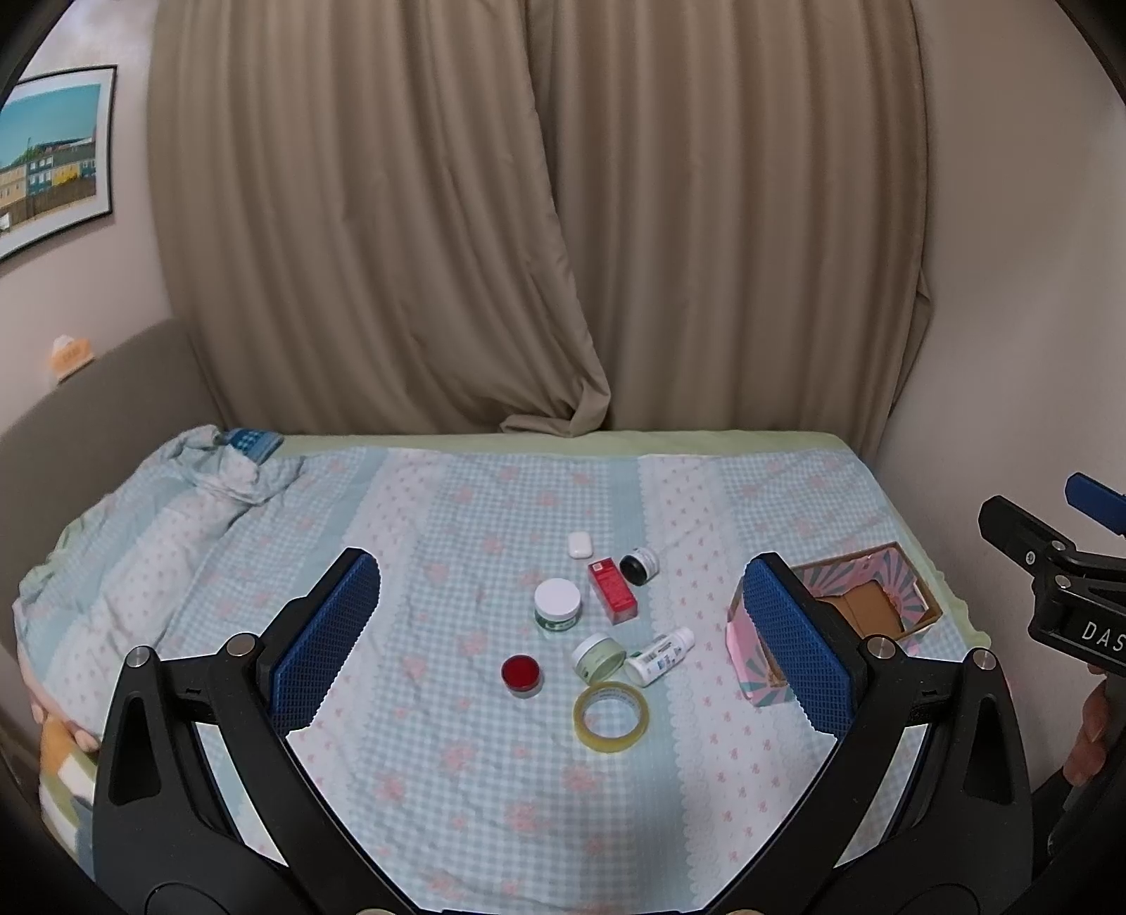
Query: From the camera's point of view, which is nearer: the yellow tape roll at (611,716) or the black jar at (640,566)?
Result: It's the yellow tape roll.
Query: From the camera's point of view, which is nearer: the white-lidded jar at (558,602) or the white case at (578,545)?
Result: It's the white-lidded jar.
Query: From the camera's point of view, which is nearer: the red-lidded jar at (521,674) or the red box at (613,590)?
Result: It's the red-lidded jar.
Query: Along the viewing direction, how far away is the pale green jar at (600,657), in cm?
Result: Looks like 55.3 cm.
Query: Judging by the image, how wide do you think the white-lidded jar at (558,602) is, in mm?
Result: roughly 77 mm
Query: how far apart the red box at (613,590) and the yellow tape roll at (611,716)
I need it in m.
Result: About 0.215 m.
